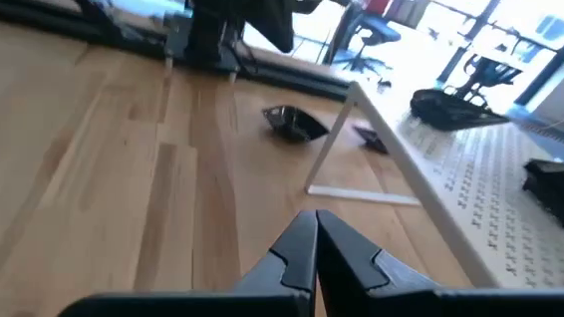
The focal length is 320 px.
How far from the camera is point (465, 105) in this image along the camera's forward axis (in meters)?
0.307

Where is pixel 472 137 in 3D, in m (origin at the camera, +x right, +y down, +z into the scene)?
(0.186, -0.021, 0.309)

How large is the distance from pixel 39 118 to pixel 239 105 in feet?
0.858

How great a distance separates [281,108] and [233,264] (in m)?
0.283

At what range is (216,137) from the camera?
0.440 metres

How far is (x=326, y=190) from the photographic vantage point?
0.426 m

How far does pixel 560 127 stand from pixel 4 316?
16.676 ft

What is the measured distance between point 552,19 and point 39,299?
4911mm

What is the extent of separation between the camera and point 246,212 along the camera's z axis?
13.88 inches

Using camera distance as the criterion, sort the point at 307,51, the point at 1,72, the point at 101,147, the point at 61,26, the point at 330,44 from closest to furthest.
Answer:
the point at 101,147, the point at 1,72, the point at 61,26, the point at 330,44, the point at 307,51

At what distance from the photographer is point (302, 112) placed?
1.703ft

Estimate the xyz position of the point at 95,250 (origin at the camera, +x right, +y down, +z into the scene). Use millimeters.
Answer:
(-154, 76, 265)

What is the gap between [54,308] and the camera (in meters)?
0.225

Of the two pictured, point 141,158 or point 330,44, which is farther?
point 330,44

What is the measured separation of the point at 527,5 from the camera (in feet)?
11.360

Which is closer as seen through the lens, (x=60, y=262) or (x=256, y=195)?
(x=60, y=262)

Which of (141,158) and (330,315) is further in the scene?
(141,158)

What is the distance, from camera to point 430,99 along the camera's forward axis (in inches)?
11.81

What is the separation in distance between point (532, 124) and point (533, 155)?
174.28 inches

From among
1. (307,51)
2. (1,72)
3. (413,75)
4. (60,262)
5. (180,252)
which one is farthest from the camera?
(413,75)

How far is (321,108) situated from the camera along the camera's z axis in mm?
618

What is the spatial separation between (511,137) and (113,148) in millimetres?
434

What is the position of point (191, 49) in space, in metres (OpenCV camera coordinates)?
(-0.154, -0.187, 0.560)
